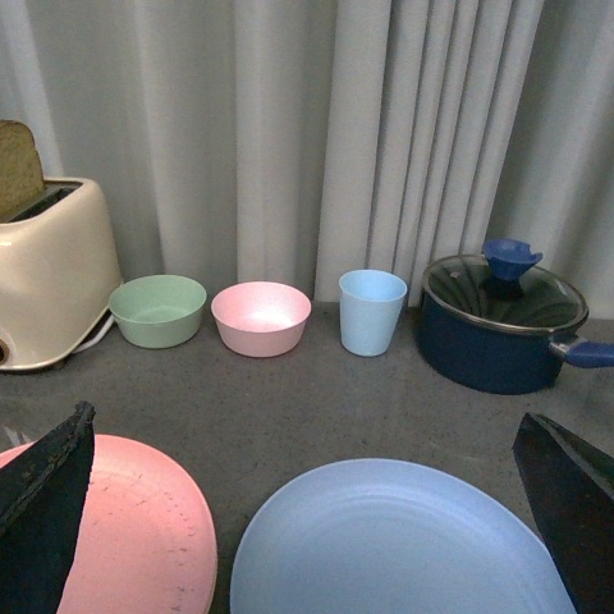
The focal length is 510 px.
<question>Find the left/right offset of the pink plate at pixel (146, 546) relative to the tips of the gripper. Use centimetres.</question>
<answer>9.0 centimetres to the left.</answer>
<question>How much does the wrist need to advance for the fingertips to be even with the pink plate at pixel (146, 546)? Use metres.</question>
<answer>About 0.157 metres.</answer>
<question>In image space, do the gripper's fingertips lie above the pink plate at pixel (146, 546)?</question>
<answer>Yes.</answer>
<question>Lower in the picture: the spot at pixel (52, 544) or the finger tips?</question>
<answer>The spot at pixel (52, 544).</answer>
